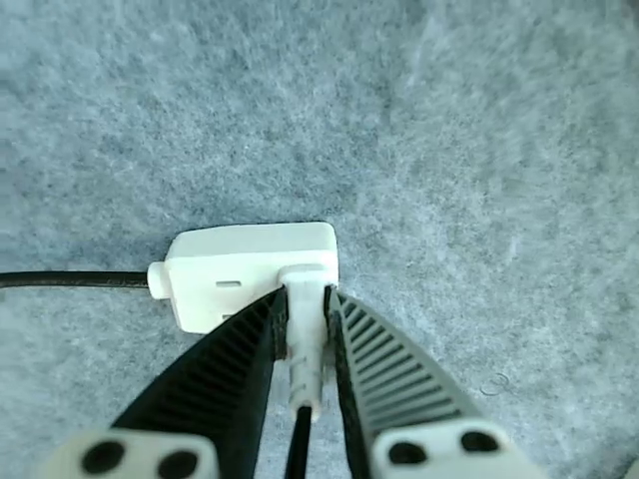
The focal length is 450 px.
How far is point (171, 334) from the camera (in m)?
0.14
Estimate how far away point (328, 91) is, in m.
0.10
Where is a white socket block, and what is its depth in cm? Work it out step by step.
Location: (216, 269)
Edges: (153, 298), (333, 231)
Size in pixels = √((333 - 153)² + (298 - 231)²) = 192 px
True size ≈ 5.4 cm
Distance = focal length · true size / size in pixels = 450 · 5.4 / 192 = 12.7 cm
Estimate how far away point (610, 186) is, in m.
0.11
